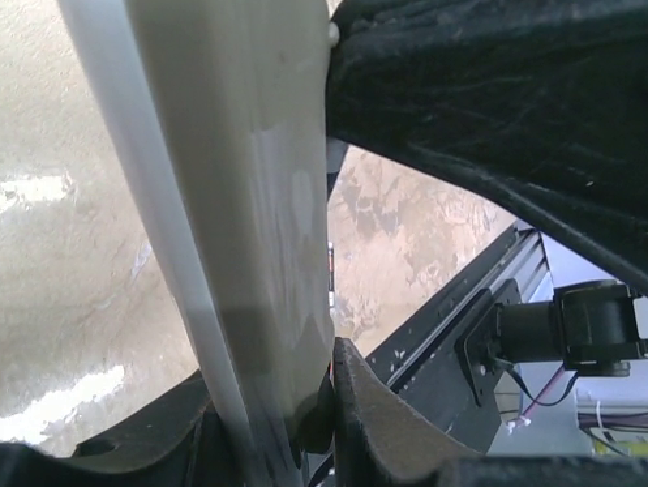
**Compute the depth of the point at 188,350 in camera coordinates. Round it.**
Along the camera's viewing axis, the point at 188,350 is 9 inches out.

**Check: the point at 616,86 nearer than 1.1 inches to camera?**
no

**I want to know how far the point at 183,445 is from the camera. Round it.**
The range from the camera to the point at 183,445 is 3 inches.

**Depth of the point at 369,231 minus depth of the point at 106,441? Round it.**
The distance from the camera to the point at 369,231 minus the distance to the point at 106,441 comes out to 13 inches.

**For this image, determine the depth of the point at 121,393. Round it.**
The z-distance from the camera to the point at 121,393 is 8 inches.

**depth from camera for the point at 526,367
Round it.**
The depth of the point at 526,367 is 22 inches.

